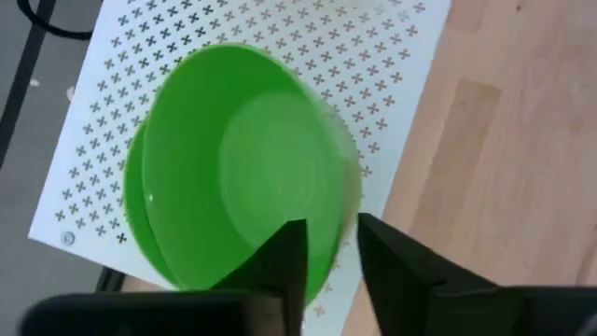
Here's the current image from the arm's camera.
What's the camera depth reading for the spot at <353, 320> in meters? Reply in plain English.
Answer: Roughly 0.347 meters from the viewpoint.
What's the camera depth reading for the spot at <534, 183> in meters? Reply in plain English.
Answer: Roughly 0.337 meters from the viewpoint.
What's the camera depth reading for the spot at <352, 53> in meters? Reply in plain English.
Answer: Roughly 0.198 meters from the viewpoint.
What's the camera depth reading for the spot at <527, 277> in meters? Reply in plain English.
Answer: Roughly 0.336 meters from the viewpoint.
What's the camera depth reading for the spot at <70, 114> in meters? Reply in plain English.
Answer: Roughly 0.208 meters from the viewpoint.
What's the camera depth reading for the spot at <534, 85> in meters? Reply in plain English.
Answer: Roughly 0.339 meters from the viewpoint.
